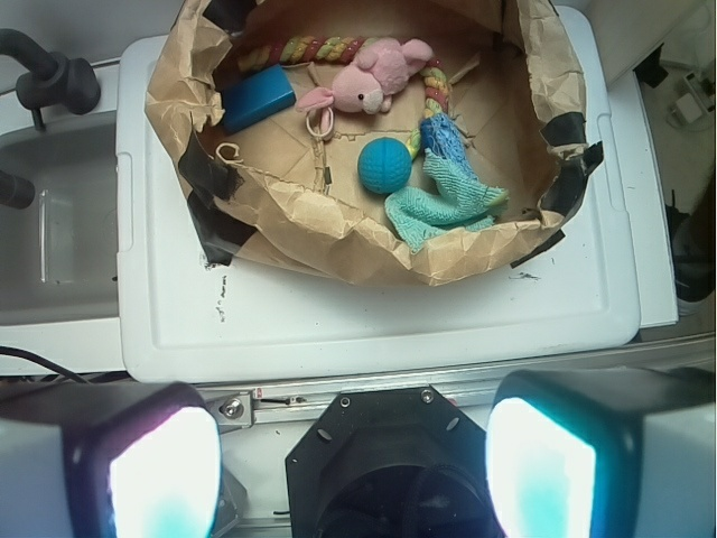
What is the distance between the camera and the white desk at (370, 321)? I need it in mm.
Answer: 283 mm
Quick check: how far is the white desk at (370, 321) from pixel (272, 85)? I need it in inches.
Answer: 7.8 in
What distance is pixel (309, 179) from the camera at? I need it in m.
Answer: 0.283 m
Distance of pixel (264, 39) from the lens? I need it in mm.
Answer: 284 mm
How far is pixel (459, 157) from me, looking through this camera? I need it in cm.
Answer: 26.3 cm
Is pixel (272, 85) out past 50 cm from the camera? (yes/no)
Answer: no
